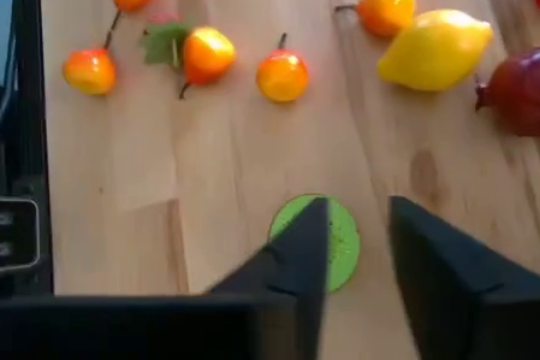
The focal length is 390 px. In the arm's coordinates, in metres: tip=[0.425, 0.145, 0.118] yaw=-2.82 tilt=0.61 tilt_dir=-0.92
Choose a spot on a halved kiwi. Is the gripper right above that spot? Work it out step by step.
Halved kiwi: at (343, 245)
Where the gripper would land: (392, 219)
Offset right in the image ≈ -0.023 m
Offset up in the image ≈ -0.013 m
Image right, in the arm's axes = (cos(yaw), sin(yaw)) = (cos(-2.82), sin(-2.82)) = (-0.949, -0.316)
Image up, in the arm's axes = (-sin(yaw), cos(yaw)) = (0.316, -0.949)
Move = offset right · image right + offset up · image up = -0.023 · (-0.949, -0.316) + (-0.013) · (0.316, -0.949) = (0.018, 0.020) m
Goal = tip + move = (0.425, 0.145) + (0.018, 0.020) = (0.443, 0.165) m
Distance to move = √(0.018² + 0.020²) = 0.027 m
Lined up (within 0.02 m)? 0.027 ≥ 0.02, so no
